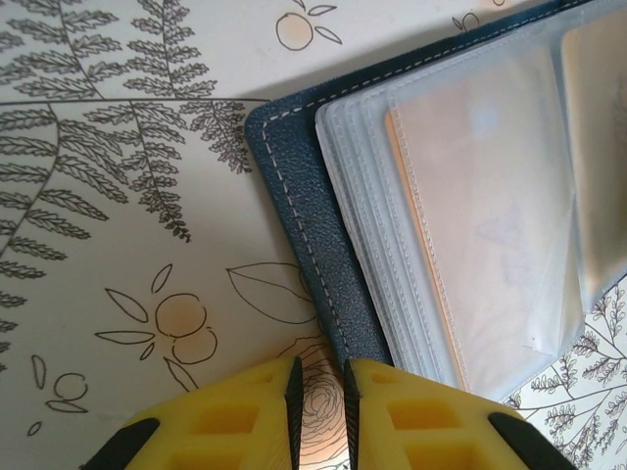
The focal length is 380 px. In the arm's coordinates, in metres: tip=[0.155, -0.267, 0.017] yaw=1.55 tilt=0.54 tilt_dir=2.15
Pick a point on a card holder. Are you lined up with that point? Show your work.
Card holder: at (473, 165)
Where the gripper would land: (314, 365)
Gap right in the image ≈ 0.039 m
Gap up in the image ≈ 0.050 m
Image right, in the arm's axes = (cos(yaw), sin(yaw)) = (cos(1.55), sin(1.55)) = (0.021, 1.000)
Image up, in the arm's axes = (-sin(yaw), cos(yaw)) = (-1.000, 0.021)
Move = gap right * image right + gap up * image up = 0.039 * (0.021, 1.000) + 0.050 * (-1.000, 0.021) = (-0.049, 0.040) m
New position = tip + move = (0.155, -0.267) + (-0.049, 0.040) = (0.106, -0.227) m
Length of the move = sqrt((-0.049)^2 + 0.040^2) = 0.063 m
Lined up (within 0.02 m)? 0.063 >= 0.02, so no
